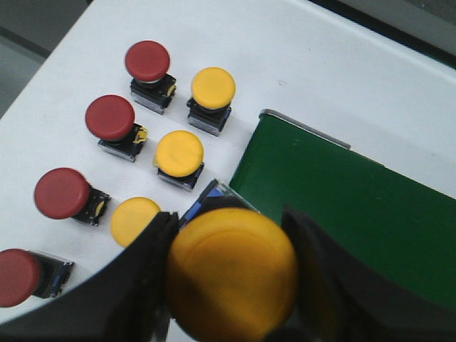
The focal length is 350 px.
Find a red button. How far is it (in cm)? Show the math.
Location: (62, 190)
Edge pixels: (43, 175), (79, 211)
Size in the image = √((79 - 43)² + (211 - 175)²) = 51 px
Actual size ≈ 3.8 cm
Distance from the camera = focal length · actual size / size in the image = 350 · 3.8 / 51 = 26.1 cm
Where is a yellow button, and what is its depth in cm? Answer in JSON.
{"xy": [135, 213], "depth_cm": 26.1}
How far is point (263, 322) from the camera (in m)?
0.094
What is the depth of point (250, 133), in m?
0.368
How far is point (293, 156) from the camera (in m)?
0.291
